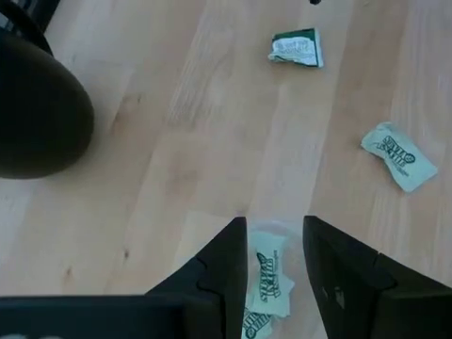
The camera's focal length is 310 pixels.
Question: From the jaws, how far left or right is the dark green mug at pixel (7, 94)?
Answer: 6.0 inches left or so.

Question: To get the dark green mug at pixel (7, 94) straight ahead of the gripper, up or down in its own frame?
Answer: It's up.

